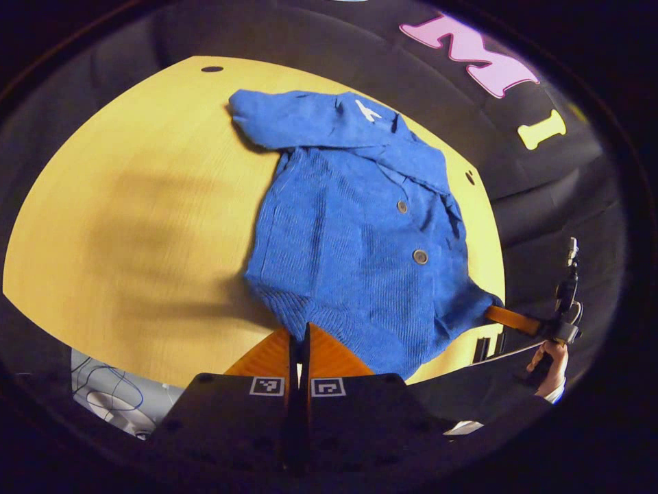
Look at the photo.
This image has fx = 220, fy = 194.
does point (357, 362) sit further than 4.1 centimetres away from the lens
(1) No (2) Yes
(2) Yes

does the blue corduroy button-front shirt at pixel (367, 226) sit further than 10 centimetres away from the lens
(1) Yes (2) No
(1) Yes

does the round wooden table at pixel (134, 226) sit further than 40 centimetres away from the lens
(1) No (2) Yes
(1) No

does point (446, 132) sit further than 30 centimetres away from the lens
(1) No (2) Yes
(2) Yes

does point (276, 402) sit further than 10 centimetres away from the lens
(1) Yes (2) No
(2) No

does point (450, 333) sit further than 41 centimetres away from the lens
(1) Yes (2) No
(2) No

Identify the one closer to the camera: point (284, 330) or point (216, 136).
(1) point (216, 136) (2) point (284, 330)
(2) point (284, 330)

